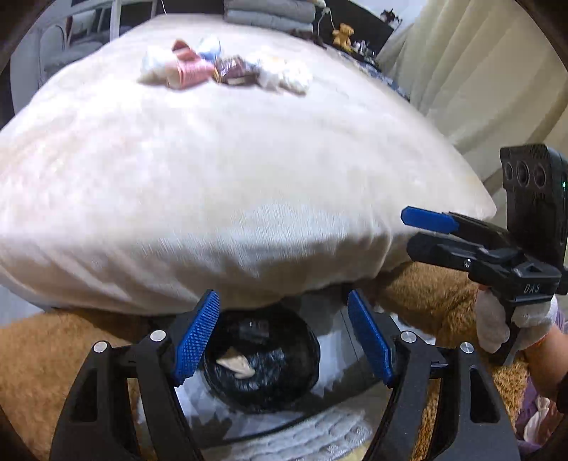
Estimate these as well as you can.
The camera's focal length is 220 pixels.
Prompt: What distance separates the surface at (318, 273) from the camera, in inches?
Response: About 8 inches.

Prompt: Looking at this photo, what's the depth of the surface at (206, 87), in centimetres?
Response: About 20 centimetres.

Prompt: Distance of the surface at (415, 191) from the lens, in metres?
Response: About 0.27 metres.

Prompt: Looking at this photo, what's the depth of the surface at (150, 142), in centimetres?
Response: About 13 centimetres.

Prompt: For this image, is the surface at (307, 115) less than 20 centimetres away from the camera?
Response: No.

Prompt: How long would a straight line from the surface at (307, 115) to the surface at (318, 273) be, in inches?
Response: About 8 inches.

